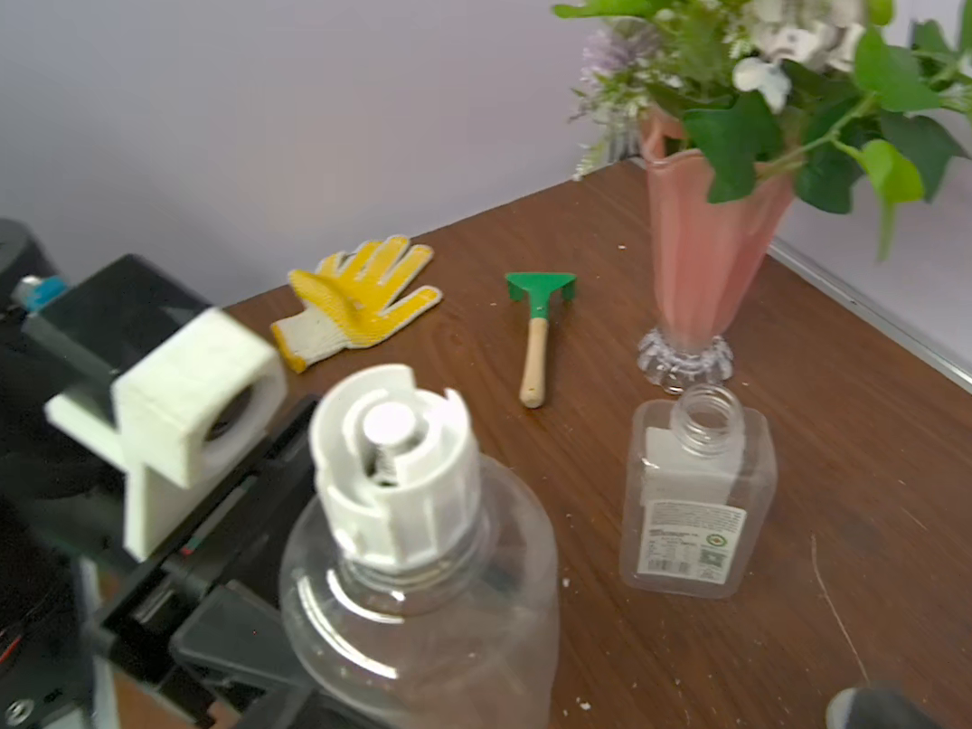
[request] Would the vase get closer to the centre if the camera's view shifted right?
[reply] yes
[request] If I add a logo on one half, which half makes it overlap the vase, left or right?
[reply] right
